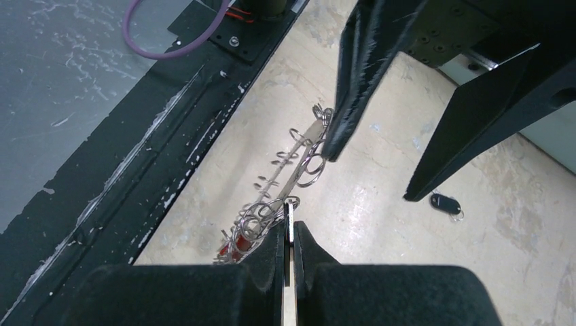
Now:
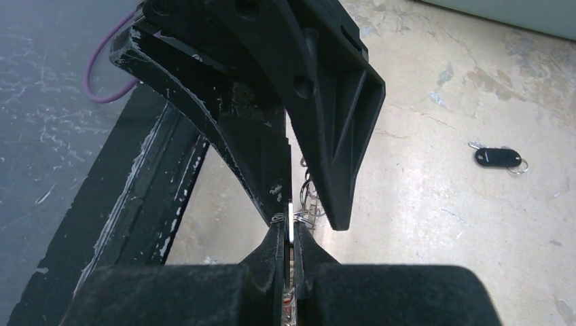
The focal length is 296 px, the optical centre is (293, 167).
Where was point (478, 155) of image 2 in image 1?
[433, 198]
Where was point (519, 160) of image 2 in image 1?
[459, 210]
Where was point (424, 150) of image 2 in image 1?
[396, 182]
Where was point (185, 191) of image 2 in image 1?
[197, 157]
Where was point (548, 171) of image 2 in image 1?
[475, 224]
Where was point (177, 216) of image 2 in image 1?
[186, 176]
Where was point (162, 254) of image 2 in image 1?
[166, 206]
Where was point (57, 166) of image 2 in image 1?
[79, 96]
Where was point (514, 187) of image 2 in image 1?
[450, 229]
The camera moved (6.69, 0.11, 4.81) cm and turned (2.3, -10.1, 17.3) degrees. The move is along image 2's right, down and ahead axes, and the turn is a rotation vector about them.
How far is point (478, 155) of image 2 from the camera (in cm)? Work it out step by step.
In image 1: (433, 198)
Lens distortion: small
Corrected for the turn = (433, 198) rotated by (-2.3, 10.1, -17.3) degrees = (508, 158)
Disparity in x = 508 - 478 = 30 px
Pixels from centre = 508 - 293 = 215 px
Depth = (focal length * move right - pixels from centre * move ahead) / disparity = (296 * 6.69 - 215 * 4.81) / 30 = (1980.24 - 1034.15) / 30 = 946.09 / 30 = 31.5 cm
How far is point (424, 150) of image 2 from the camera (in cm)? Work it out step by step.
In image 1: (396, 182)
Lens distortion: small
Corrected for the turn = (396, 182) rotated by (-2.3, 10.1, -17.3) degrees = (460, 153)
Disparity in x = 460 - 424 = 36 px
Pixels from centre = 460 - 293 = 167 px
Depth = (focal length * move right - pixels from centre * move ahead) / disparity = (296 * 6.69 - 167 * 4.81) / 36 = (1980.24 - 803.27) / 36 = 1176.97 / 36 = 32.7 cm
